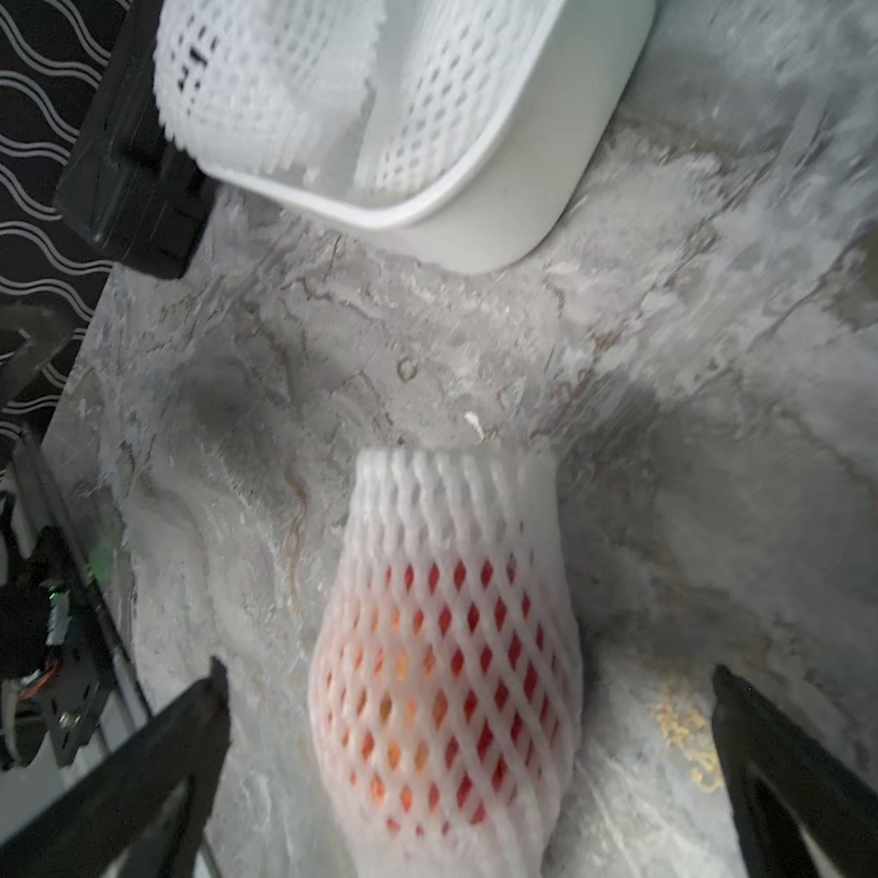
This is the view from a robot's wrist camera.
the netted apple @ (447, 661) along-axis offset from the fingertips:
2.4 centimeters
